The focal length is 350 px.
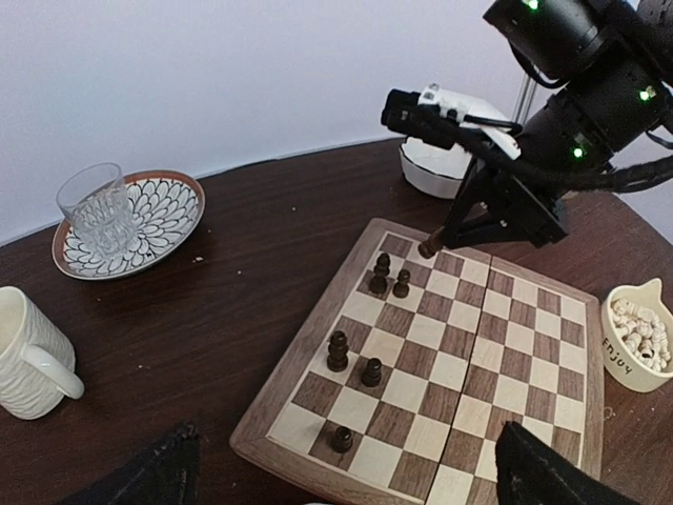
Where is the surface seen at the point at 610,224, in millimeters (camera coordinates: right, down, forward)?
(453, -65, 491)

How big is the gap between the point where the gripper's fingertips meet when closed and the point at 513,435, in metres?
0.047

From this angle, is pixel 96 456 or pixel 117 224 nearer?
pixel 96 456

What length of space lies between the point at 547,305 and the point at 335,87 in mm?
452

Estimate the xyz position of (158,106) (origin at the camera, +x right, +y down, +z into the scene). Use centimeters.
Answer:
(-26.5, -21.9, 41.8)

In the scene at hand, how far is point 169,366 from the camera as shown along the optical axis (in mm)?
283

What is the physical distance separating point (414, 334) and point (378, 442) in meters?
0.102

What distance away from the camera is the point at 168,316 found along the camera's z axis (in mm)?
321

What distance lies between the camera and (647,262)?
43.0 cm

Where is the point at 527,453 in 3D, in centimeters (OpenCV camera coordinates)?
(4.6, 4.9, 7.3)

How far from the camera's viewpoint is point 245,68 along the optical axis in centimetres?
44.6

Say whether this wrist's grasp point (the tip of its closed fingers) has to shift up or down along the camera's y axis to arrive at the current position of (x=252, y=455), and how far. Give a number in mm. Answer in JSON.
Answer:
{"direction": "down", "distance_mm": 81}

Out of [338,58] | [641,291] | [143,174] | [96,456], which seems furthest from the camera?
[338,58]

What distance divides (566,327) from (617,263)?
223 millimetres

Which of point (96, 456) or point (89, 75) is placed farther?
point (89, 75)

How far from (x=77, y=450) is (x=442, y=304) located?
1.177 ft

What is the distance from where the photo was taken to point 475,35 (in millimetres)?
576

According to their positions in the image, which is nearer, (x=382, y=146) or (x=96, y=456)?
(x=96, y=456)

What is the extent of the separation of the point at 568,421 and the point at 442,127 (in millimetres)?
256

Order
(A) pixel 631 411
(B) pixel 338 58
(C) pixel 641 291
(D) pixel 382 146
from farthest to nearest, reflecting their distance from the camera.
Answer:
(D) pixel 382 146 → (B) pixel 338 58 → (C) pixel 641 291 → (A) pixel 631 411

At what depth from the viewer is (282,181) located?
0.495 m

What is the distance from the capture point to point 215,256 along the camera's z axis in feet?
1.257

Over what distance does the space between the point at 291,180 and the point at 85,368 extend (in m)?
0.362

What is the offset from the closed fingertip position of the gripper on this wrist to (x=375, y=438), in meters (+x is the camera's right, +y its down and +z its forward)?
(0.020, 0.072, 0.139)

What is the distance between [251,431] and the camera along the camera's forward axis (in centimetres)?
22.9

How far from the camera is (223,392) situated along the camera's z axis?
0.893 ft

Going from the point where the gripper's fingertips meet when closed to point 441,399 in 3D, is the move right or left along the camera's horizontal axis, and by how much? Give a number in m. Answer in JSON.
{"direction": "right", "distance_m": 0.072}
